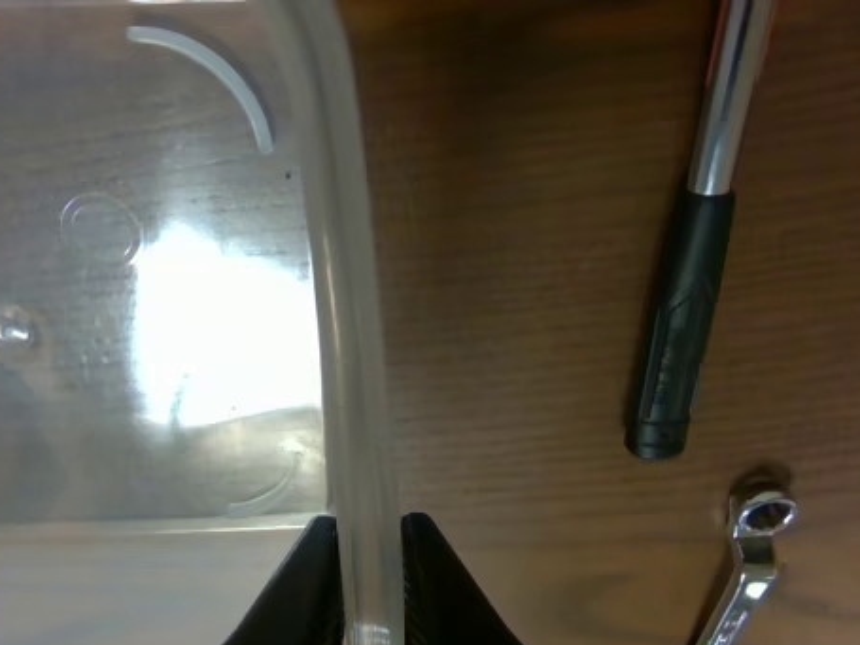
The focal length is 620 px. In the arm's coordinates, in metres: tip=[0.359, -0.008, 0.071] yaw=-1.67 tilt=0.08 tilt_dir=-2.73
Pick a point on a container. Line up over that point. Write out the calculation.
Container: pixel (74, 417)
Going straight down, the gripper lands at: (351, 324)
Gap right in the image ≈ -0.083 m
Gap up in the image ≈ -0.031 m
Image right, in the arm's axes = (cos(yaw), sin(yaw)) = (cos(-1.67), sin(-1.67)) = (-0.099, -0.995)
Image up, in the arm's axes = (-sin(yaw), cos(yaw)) = (0.995, -0.099)
Move = gap right × image right + gap up × image up = -0.083 × (-0.099, -0.995) + (-0.031) × (0.995, -0.099) = (-0.023, 0.086) m
New position = tip + move = (0.359, -0.008) + (-0.023, 0.086) = (0.336, 0.078) m
Length of the move = √((-0.023)² + 0.086²) = 0.089 m
Lined up before moving (within 0.02 m)? 0.089 ≥ 0.02, so no
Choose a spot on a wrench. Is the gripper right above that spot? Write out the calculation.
Wrench: pixel (764, 509)
Going straight down, the gripper lands at: (351, 324)
Gap right in the image ≈ 0.135 m
Gap up in the image ≈ -0.068 m
Image right, in the arm's axes = (cos(yaw), sin(yaw)) = (cos(-1.67), sin(-1.67)) = (-0.099, -0.995)
Image up, in the arm's axes = (-sin(yaw), cos(yaw)) = (0.995, -0.099)
Move = gap right × image right + gap up × image up = 0.135 × (-0.099, -0.995) + (-0.068) × (0.995, -0.099) = (-0.081, -0.128) m
New position = tip + move = (0.359, -0.008) + (-0.081, -0.128) = (0.278, -0.136) m
Length of the move = √((-0.081)² + (-0.128)²) = 0.151 m
Lined up (within 0.02 m)? 0.151 ≥ 0.02, so no
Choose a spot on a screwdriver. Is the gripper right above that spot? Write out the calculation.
Screwdriver: pixel (696, 244)
Going straight down, the gripper lands at: (351, 324)
Gap right in the image ≈ 0.083 m
Gap up in the image ≈ 0.026 m
Image right, in the arm's axes = (cos(yaw), sin(yaw)) = (cos(-1.67), sin(-1.67)) = (-0.099, -0.995)
Image up, in the arm's axes = (-sin(yaw), cos(yaw)) = (0.995, -0.099)
Move = gap right × image right + gap up × image up = 0.083 × (-0.099, -0.995) + 0.026 × (0.995, -0.099) = (0.018, -0.085) m
New position = tip + move = (0.359, -0.008) + (0.018, -0.085) = (0.377, -0.093) m
Length of the move = √(0.018² + (-0.085)²) = 0.087 m
Lined up (within 0.02 m)? 0.087 ≥ 0.02, so no
